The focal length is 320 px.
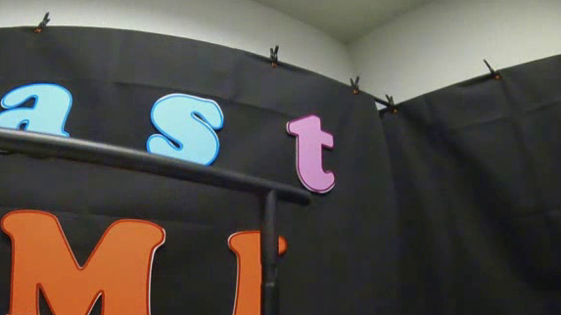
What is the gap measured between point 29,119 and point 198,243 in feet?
1.92

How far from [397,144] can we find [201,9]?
4.907 ft

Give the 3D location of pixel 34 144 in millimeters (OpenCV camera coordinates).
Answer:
(-166, -23, 170)

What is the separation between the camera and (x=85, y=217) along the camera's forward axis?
605 millimetres

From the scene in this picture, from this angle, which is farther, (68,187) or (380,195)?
(380,195)

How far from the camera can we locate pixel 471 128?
112.4cm

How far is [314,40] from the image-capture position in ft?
7.59

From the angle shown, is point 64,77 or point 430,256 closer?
point 64,77

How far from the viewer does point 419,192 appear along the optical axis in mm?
1201

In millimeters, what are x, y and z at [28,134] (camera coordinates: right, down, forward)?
(-169, -31, 168)

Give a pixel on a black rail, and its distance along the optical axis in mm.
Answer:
[47,145], 177 mm

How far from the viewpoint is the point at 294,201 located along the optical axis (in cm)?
34.3

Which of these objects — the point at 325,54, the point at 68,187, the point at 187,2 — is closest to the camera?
the point at 68,187

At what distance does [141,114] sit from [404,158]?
1.06 m

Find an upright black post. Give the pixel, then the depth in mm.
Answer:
(269,286), 290 mm

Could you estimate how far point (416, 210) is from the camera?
1.18 m

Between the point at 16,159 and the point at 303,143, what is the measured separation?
0.85m

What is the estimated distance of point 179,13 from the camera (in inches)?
66.69

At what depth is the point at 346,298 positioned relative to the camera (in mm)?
906
